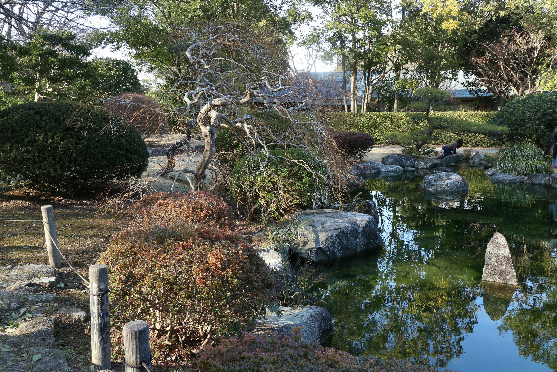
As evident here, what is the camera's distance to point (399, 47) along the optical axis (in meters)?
21.7

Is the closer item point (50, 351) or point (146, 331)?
point (146, 331)

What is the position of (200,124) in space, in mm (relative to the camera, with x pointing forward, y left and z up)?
(6641, 1342, 1058)

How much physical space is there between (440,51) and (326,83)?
58.3 ft

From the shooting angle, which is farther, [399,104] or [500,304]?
[399,104]

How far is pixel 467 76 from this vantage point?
85.2 feet

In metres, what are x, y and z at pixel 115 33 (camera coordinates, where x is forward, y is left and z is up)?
(13.07, 5.52, 5.15)

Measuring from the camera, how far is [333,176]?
7762mm

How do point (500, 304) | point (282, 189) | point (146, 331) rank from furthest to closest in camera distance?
point (282, 189) → point (500, 304) → point (146, 331)

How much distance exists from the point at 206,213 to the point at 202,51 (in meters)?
3.35

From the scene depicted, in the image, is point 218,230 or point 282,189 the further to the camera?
point 282,189

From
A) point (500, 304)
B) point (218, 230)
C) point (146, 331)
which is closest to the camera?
point (146, 331)

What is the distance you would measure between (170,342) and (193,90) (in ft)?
15.0

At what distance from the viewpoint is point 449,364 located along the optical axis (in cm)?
372

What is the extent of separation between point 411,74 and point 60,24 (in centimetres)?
2176

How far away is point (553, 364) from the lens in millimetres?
3734

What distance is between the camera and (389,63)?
2552 centimetres

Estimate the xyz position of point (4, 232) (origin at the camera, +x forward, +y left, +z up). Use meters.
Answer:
(5.96, 4.23, -0.71)

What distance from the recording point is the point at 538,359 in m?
3.82

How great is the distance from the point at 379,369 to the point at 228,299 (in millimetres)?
1307

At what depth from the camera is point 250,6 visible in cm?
1714

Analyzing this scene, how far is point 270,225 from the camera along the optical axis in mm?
6910

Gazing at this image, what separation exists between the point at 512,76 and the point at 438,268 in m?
20.9
